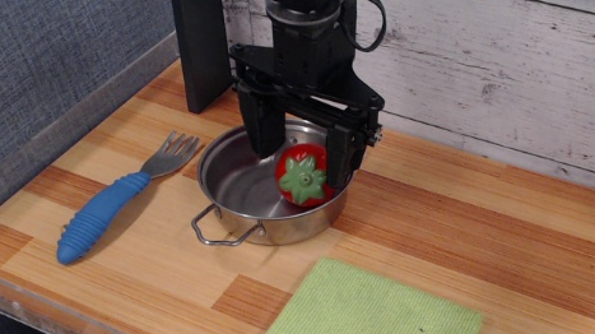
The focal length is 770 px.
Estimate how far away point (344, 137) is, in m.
0.440
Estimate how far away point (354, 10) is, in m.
0.439
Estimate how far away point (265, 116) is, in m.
0.476
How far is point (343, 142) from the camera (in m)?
0.443
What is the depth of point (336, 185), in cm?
47.2
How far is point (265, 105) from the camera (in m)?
0.471
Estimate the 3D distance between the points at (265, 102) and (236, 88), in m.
0.022
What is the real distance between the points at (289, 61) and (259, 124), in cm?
5.7
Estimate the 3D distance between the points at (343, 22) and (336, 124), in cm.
5.6
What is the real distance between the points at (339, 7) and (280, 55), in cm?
4.3
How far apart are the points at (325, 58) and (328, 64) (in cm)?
0.6
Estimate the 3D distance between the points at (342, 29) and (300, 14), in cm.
3.7
